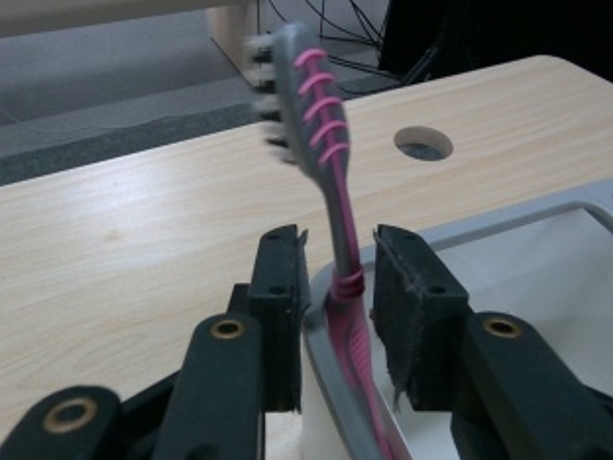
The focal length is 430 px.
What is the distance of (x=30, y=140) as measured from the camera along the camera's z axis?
1.385 m

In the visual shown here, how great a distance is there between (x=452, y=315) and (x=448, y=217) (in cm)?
24.6

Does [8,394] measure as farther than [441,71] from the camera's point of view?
No

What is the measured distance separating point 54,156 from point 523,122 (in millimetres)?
1383

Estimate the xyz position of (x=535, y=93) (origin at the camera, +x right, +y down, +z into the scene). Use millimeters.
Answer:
(228, -136, 423)

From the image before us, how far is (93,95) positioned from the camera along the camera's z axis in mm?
1588

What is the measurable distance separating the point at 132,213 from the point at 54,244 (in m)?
0.052

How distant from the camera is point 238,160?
337 mm

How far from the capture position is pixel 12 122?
1.448 m

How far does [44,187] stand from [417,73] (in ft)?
4.014

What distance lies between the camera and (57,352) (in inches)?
8.65

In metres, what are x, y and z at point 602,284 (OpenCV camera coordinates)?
(0.118, 0.022, 0.169)

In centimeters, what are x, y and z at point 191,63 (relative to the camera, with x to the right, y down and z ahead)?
(-48.5, -70.2, 178.5)

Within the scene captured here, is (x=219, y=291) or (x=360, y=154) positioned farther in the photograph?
(x=360, y=154)

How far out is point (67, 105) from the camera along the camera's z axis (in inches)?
60.59

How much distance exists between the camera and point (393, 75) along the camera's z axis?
1.617m

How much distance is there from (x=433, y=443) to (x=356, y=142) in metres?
0.241

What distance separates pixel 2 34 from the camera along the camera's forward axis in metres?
1.185

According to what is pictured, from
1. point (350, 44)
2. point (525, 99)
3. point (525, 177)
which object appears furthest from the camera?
point (350, 44)

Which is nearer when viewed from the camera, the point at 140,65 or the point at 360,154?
the point at 360,154

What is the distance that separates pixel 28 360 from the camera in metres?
0.216

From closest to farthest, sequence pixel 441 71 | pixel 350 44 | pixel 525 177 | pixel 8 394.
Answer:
pixel 8 394 → pixel 525 177 → pixel 441 71 → pixel 350 44

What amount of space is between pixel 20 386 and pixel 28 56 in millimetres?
2070
